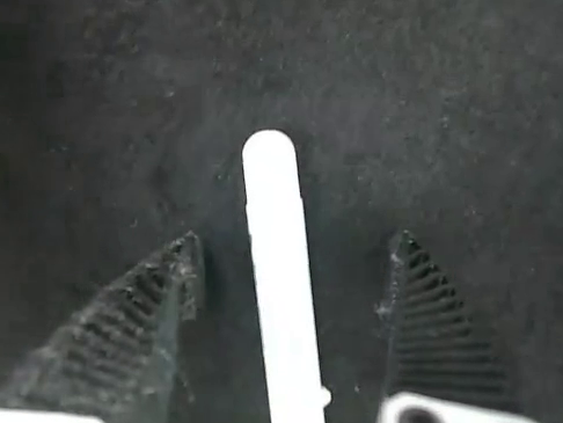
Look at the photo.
Less than 20 centimetres between the lens and the point at 422,342?
Answer:
Yes
Please report the distance between the lens and the white pen at 273,283.
Answer:
12.3 centimetres
Could you tell me how far apart the point at 319,327 and the white pen at 273,283 really are?
Answer:
1.7 centimetres
distance the point at 104,255 and the point at 519,116
Answer:
9.9 centimetres
Can you measure the point at 422,342 to the point at 196,206?
Answer:
5.6 centimetres
How far is the point at 519,116 from where the picture was taken?
Answer:
12.0 centimetres
How far does the camera sit from the point at 196,206?
Answer:
12.0 centimetres
what's the real distance the point at 16,39 to the point at 185,96
Answer:
3.9 centimetres
